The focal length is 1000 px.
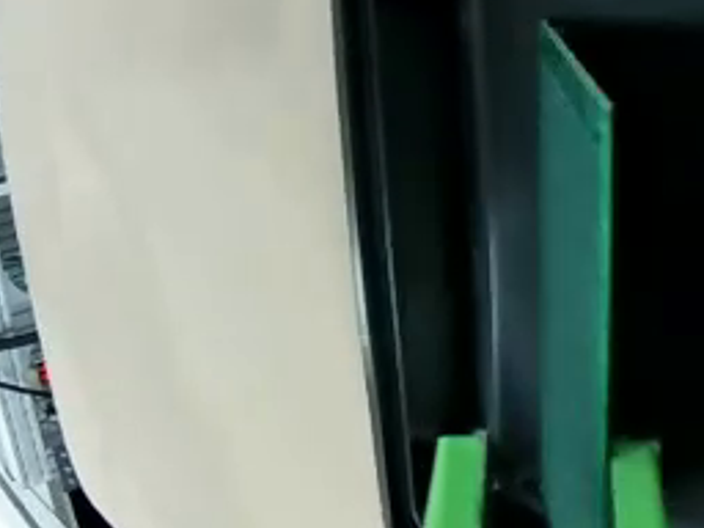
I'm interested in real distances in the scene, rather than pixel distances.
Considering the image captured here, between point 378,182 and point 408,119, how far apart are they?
0.02 m

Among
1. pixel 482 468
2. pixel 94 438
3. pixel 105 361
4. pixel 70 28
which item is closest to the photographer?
pixel 482 468

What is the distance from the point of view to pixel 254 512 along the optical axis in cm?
40.5

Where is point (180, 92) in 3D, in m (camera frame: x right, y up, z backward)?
(-0.063, 0.061, -0.349)

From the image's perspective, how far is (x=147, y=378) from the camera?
462 mm

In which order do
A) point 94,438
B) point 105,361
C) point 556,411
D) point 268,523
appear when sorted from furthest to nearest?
point 94,438 > point 105,361 > point 268,523 > point 556,411

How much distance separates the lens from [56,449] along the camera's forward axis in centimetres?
166.0

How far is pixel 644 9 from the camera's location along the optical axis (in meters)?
0.18

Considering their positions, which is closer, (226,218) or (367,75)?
(367,75)

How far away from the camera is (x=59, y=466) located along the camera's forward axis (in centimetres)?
166.2

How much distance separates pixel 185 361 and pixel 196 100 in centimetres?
12.4

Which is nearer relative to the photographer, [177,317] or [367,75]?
[367,75]

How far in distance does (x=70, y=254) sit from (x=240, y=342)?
0.18 m

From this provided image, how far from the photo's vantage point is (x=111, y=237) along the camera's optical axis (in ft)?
1.47

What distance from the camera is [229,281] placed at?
356 mm

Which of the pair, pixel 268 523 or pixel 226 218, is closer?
pixel 226 218

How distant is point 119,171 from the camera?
41.6cm

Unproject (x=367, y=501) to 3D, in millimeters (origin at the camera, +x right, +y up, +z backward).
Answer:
(4, -79, -321)

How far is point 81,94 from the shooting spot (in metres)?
0.43

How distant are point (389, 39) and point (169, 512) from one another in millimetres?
359

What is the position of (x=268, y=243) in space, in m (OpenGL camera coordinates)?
(-0.028, 0.007, -0.324)

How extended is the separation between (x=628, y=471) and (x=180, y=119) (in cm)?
25.7

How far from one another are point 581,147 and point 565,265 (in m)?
0.03
